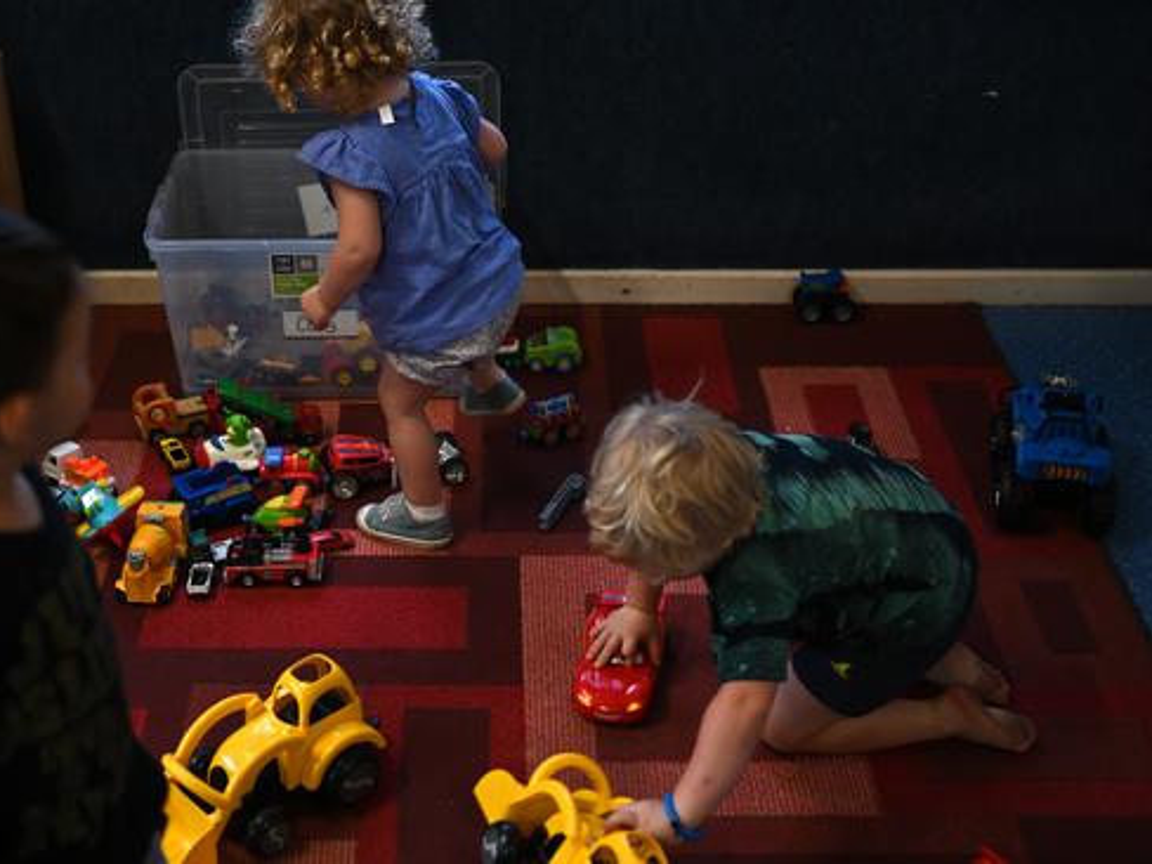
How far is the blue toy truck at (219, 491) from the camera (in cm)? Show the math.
Edge pixels: (173, 495), (256, 495)
Actual span ≈ 12.5 cm
Span in the image = 256 - 173 = 83 px
Focal length ≈ 1500 px
Distance from the camera = focal length * actual span / span in the image = 1500 * 12.5 / 83 = 225.9 cm
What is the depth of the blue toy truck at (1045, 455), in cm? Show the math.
Edge pixels: (1028, 382), (1028, 529)
Actual span ≈ 21.3 cm
Span in the image = 529 - 382 = 147 px
Distance from the camera = focal length * actual span / span in the image = 1500 * 21.3 / 147 = 217.3 cm
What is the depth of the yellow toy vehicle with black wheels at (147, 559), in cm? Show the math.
Edge pixels: (170, 500), (139, 604)
Actual span ≈ 15.4 cm
Span in the image = sqrt((170 - 139)^2 + (604 - 500)^2) = 109 px
Distance from the camera = focal length * actual span / span in the image = 1500 * 15.4 / 109 = 211.9 cm
